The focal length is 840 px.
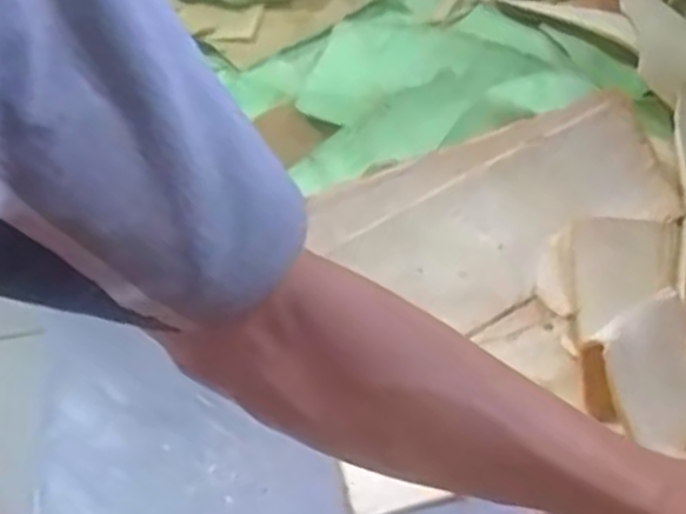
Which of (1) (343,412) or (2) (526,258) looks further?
(2) (526,258)

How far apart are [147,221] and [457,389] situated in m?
0.166

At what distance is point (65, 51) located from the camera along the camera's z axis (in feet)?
0.914

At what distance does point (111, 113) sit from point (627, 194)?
0.496 m

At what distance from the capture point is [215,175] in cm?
32.6

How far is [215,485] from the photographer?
0.621 meters

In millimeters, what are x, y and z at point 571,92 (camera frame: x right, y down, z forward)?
(204, -148, 734)

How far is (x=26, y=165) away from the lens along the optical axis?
28.7 cm

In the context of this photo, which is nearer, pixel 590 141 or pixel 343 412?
pixel 343 412

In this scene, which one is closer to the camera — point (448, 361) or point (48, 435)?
point (448, 361)

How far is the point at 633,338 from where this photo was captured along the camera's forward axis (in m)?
0.599

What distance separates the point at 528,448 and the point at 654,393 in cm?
24.4

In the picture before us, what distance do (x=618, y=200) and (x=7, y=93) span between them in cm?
51.8

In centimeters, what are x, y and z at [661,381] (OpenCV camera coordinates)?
(23.9, 9.4, 59.8)

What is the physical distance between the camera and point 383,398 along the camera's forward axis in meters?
0.405

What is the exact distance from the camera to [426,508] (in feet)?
1.908

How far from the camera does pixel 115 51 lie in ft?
0.940

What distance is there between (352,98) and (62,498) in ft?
1.331

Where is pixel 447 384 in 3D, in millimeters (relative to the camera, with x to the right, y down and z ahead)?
(51, 62, 404)

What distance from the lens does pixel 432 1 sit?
3.382ft

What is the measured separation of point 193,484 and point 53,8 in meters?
0.422
